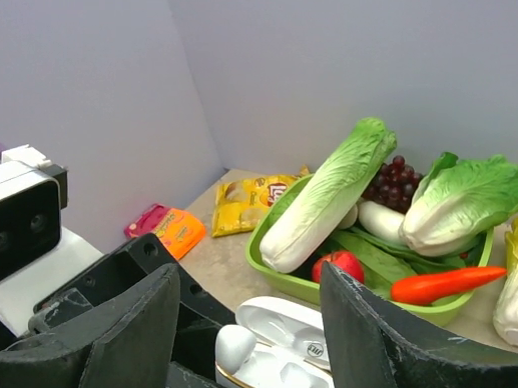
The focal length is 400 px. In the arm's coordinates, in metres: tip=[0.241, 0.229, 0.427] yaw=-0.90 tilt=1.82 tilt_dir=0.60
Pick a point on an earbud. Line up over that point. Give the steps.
Earbud: pixel (235, 343)
Where the gripper would land: (267, 322)
Error right in the image ~ -0.011 m
Error up in the image ~ -0.013 m
Image right, in the arm's axes = (cos(yaw), sin(yaw)) = (cos(-0.90), sin(-0.90)) = (0.622, -0.783)
Image up, in the arm's axes = (-sin(yaw), cos(yaw)) = (0.783, 0.622)
Move = error right * image right + error up * image up = -0.011 * (0.622, -0.783) + (-0.013) * (0.783, 0.622) = (-0.017, 0.001) m
Target = tip + move = (0.241, 0.229) + (-0.017, 0.001) = (0.224, 0.230) m
Length of the move = sqrt((-0.017)**2 + 0.001**2) = 0.017 m
Lined up before moving (within 0.02 m)? 0.017 < 0.02, so yes
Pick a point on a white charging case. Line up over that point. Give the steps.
White charging case: pixel (282, 377)
Where the gripper would land: (267, 322)
Error right in the image ~ 0.003 m
Error up in the image ~ -0.020 m
Image right, in the arm's axes = (cos(yaw), sin(yaw)) = (cos(-0.90), sin(-0.90)) = (0.622, -0.783)
Image up, in the arm's axes = (-sin(yaw), cos(yaw)) = (0.783, 0.622)
Move = error right * image right + error up * image up = 0.003 * (0.622, -0.783) + (-0.020) * (0.783, 0.622) = (-0.014, -0.015) m
Target = tip + move = (0.241, 0.229) + (-0.014, -0.015) = (0.227, 0.214) m
Length of the move = sqrt((-0.014)**2 + (-0.015)**2) = 0.021 m
Lined up before moving (within 0.02 m)? 0.021 >= 0.02, so no
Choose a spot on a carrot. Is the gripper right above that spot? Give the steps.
Carrot: pixel (422, 290)
Where the gripper would land: (267, 322)
Error right in the image ~ 0.146 m
Error up in the image ~ 0.255 m
Image right, in the arm's axes = (cos(yaw), sin(yaw)) = (cos(-0.90), sin(-0.90)) = (0.622, -0.783)
Image up, in the arm's axes = (-sin(yaw), cos(yaw)) = (0.783, 0.622)
Move = error right * image right + error up * image up = 0.146 * (0.622, -0.783) + 0.255 * (0.783, 0.622) = (0.290, 0.044) m
Target = tip + move = (0.241, 0.229) + (0.290, 0.044) = (0.531, 0.273) m
Length of the move = sqrt(0.290**2 + 0.044**2) = 0.293 m
Lined up (within 0.02 m)? 0.293 >= 0.02, so no
